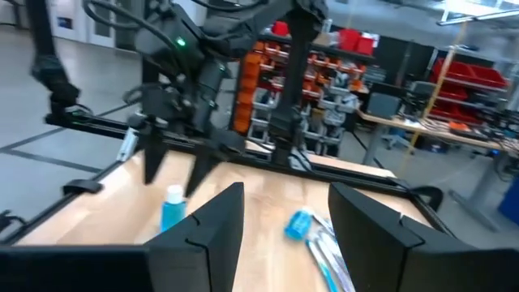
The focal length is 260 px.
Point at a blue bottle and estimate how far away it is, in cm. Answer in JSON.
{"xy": [173, 206], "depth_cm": 38.4}
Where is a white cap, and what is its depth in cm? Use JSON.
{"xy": [175, 190], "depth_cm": 38.2}
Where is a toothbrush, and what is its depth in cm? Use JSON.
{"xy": [325, 271], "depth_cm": 40.0}
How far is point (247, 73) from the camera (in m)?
2.64
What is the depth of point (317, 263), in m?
0.42
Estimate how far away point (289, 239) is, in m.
0.46
